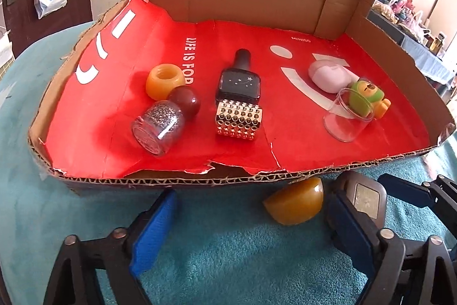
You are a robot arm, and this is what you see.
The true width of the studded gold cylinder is 1 inch.
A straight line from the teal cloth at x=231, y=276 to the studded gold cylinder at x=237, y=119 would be 4 inches long.
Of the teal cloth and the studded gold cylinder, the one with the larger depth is the studded gold cylinder.
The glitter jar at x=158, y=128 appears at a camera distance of 4 inches.
